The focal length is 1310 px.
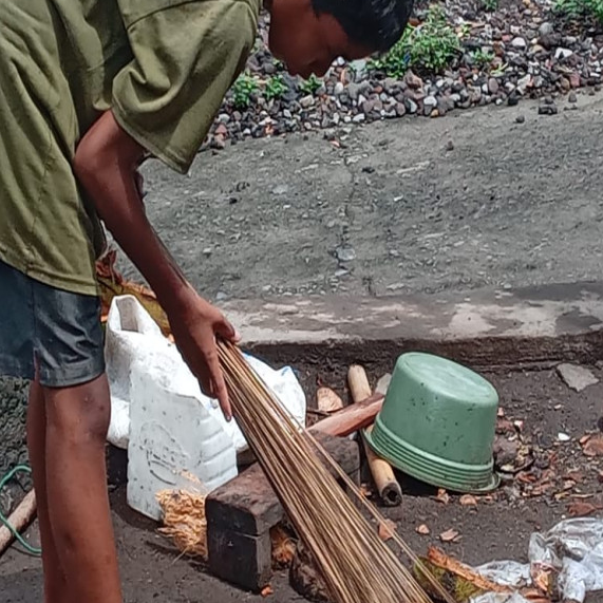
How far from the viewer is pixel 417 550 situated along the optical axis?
3247mm

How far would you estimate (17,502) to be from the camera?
3484 millimetres

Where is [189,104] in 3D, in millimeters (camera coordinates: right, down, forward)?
(-183, -323, 2133)

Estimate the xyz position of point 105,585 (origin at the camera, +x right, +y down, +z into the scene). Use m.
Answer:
(-0.37, 0.54, 2.47)

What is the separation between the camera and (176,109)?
2.13 metres

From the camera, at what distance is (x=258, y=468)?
328 cm

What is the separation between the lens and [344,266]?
506cm

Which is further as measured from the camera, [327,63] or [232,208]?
[232,208]

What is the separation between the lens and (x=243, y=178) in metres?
6.05

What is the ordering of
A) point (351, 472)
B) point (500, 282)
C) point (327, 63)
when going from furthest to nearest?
point (500, 282) → point (351, 472) → point (327, 63)

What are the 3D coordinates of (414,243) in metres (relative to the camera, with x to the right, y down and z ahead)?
(0.45, -0.23, 5.19)

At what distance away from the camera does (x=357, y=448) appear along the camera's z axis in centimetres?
340

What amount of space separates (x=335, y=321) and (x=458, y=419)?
30.4 inches

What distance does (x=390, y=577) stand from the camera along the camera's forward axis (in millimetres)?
2589

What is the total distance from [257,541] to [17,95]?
4.22 ft

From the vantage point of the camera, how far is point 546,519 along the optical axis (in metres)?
3.35

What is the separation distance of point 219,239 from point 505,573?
2.67m

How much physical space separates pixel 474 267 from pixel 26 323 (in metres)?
2.72

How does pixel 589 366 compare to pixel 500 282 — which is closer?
pixel 589 366

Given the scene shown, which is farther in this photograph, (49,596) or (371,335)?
(371,335)

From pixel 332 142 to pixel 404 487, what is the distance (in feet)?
10.4

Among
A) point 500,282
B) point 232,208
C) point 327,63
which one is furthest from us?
point 232,208

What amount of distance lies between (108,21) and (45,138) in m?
0.23
